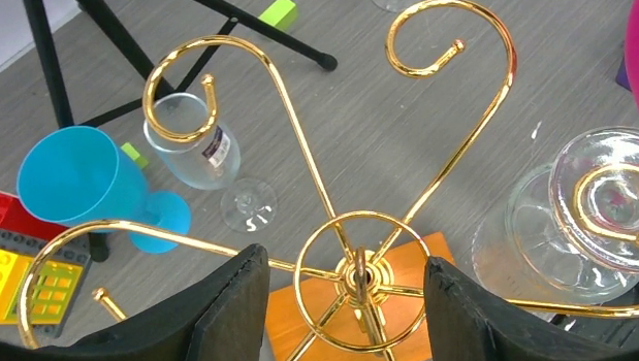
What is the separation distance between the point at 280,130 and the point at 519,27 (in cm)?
34.0

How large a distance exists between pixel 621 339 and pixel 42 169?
58.4 cm

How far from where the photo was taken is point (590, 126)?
0.52 meters

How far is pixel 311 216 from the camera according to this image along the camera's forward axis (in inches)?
20.41

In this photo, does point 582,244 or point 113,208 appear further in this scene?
point 113,208

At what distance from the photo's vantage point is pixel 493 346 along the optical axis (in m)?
0.07

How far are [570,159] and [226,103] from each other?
475 millimetres

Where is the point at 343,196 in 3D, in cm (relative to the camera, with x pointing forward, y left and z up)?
(52.3, -2.9, -1.9)

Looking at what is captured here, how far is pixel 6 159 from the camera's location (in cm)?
58.1

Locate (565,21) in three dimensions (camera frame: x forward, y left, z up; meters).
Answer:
(0.570, -0.323, 0.209)

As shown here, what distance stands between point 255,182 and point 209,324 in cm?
45.5

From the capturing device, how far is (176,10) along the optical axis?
24.80 inches

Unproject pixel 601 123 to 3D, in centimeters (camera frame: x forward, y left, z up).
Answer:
(52.1, -34.5, 7.0)

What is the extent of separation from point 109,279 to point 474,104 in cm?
47.6

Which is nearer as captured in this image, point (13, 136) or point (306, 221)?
point (306, 221)

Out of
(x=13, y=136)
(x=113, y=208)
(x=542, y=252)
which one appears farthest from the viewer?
(x=13, y=136)

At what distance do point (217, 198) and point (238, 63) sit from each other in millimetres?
182

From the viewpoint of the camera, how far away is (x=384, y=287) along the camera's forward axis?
18.2cm

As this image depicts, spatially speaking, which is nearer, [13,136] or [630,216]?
[630,216]

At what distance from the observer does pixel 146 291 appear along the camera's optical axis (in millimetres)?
508

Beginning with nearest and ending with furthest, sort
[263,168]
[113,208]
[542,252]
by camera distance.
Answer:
[542,252] → [113,208] → [263,168]

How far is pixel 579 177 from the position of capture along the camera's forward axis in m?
0.15

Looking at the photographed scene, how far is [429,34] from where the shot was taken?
583mm
